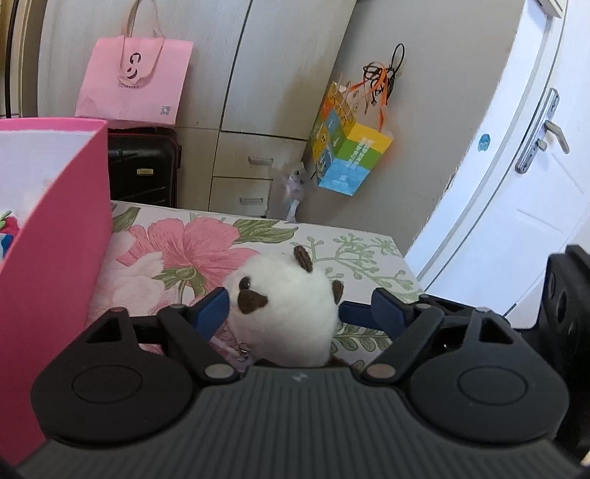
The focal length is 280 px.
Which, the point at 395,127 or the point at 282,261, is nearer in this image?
the point at 282,261

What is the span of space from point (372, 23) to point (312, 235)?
31.33 inches

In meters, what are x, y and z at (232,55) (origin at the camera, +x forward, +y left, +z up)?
(0.726, 0.207, 0.541)

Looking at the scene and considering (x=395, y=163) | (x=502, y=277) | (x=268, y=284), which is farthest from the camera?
(x=502, y=277)

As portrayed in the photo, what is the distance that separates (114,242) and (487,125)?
0.571 meters

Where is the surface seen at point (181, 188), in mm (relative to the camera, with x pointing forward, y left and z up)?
(970, 440, 145)

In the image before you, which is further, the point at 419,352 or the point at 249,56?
the point at 249,56

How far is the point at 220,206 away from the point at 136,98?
579 millimetres

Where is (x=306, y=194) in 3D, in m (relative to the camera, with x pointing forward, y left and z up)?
(1.050, -0.032, 0.125)

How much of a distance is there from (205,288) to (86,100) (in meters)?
0.708

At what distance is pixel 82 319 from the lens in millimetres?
139

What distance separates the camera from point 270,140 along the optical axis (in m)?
0.985

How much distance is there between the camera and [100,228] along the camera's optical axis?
0.183m

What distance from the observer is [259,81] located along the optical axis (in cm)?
81.7

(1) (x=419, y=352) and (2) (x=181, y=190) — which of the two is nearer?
(1) (x=419, y=352)

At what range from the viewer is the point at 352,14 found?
2.557ft

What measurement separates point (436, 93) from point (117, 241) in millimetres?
603

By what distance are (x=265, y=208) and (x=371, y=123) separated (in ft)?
2.187

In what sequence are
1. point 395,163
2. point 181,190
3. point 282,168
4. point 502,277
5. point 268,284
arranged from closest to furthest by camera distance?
point 268,284 → point 395,163 → point 502,277 → point 181,190 → point 282,168

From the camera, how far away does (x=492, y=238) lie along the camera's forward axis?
0.581m

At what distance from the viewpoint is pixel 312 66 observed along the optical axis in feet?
2.760

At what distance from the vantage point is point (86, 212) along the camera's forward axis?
0.150 m

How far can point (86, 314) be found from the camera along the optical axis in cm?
14.7
